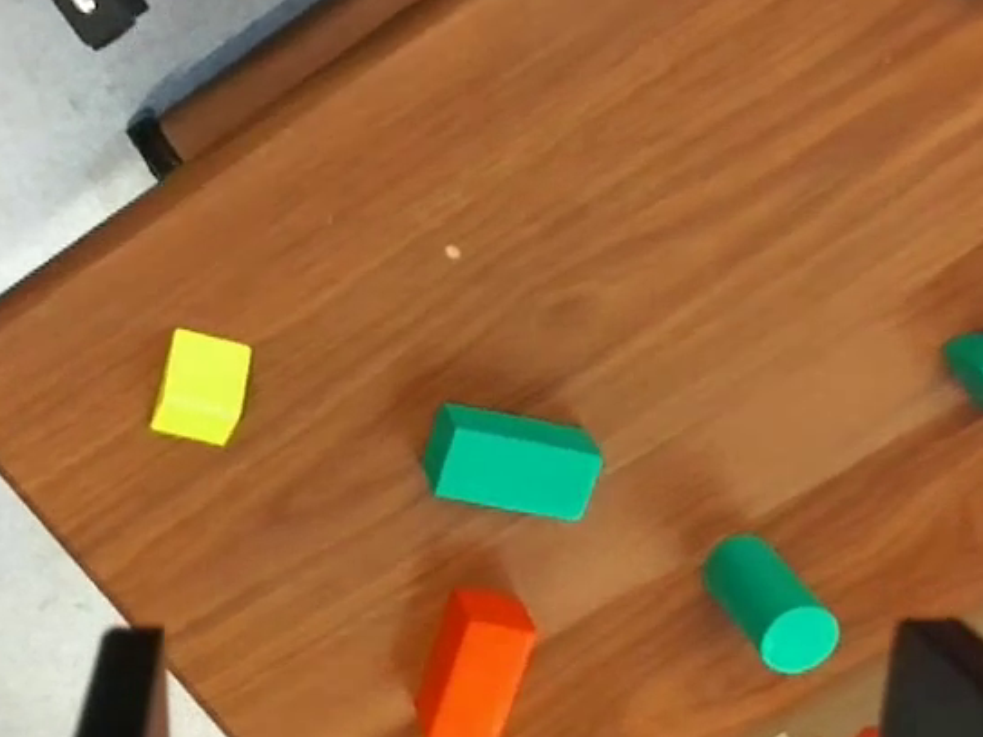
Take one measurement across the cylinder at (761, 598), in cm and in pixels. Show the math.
Real size ≈ 6.5 cm
Edges: (716, 547), (819, 663)
Size in the image = sqrt((819 - 716)^2 + (663 - 547)^2) = 155 px
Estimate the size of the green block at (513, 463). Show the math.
Real size ≈ 6.6 cm
Edges: (428, 447), (595, 479)
Size in the image = sqrt((595 - 428)^2 + (479 - 447)^2) = 170 px
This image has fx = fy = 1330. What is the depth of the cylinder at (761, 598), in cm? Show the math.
Depth = focal length * real size / size in the image = 1330 * 6.5 / 155 = 55.8 cm
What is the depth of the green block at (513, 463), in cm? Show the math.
Depth = focal length * real size / size in the image = 1330 * 6.6 / 170 = 51.6 cm
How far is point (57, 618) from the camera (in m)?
1.422
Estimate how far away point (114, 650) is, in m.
0.147
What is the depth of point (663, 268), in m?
0.511
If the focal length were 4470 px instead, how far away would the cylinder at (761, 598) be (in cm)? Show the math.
Depth = focal length * real size / size in the image = 4470 * 6.5 / 155 = 187.5 cm
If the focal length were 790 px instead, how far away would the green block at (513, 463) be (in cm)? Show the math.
Depth = focal length * real size / size in the image = 790 * 6.6 / 170 = 30.7 cm
